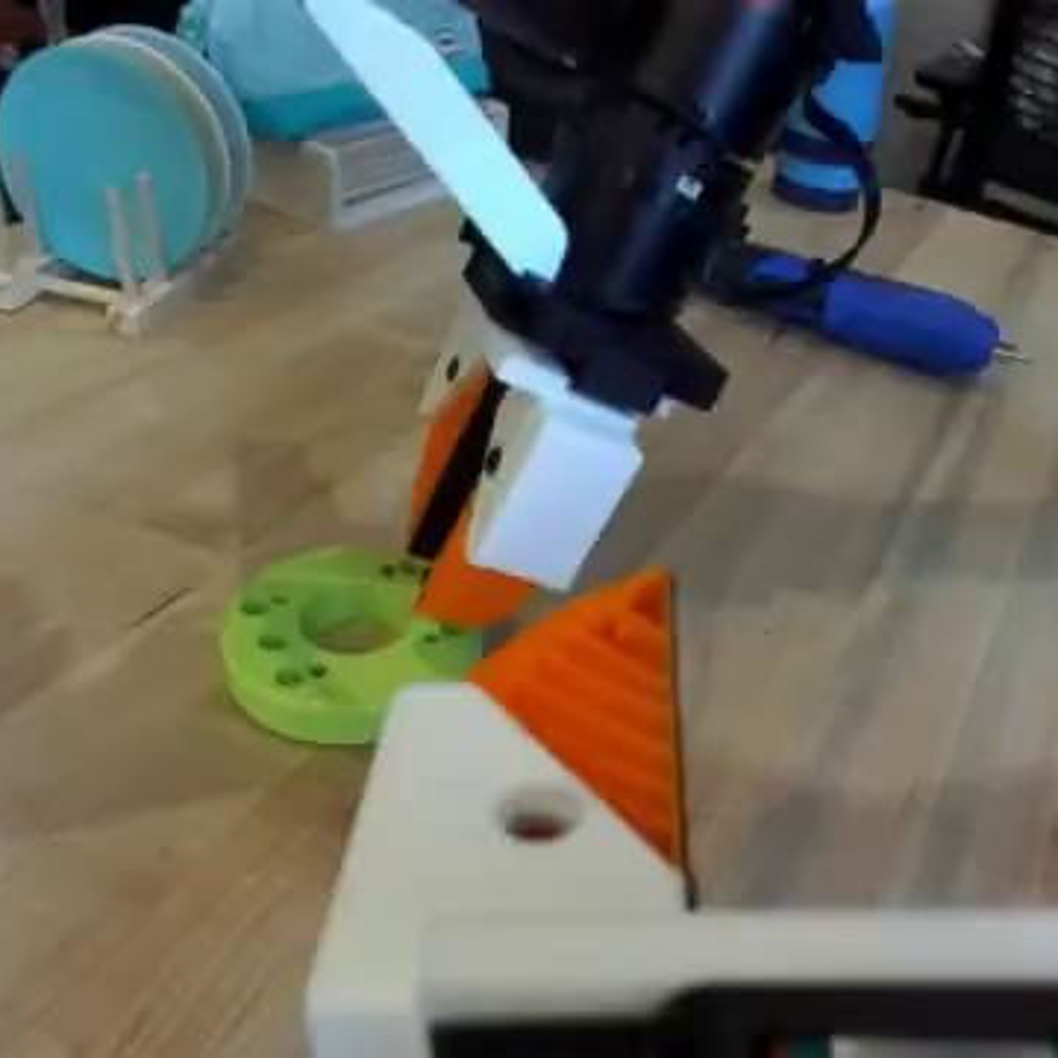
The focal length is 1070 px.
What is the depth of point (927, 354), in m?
0.65
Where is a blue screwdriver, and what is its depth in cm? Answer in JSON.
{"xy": [906, 324], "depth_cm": 64.7}
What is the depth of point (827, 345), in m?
0.68
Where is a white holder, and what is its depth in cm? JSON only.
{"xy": [30, 274], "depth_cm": 56.9}
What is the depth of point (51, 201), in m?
0.57
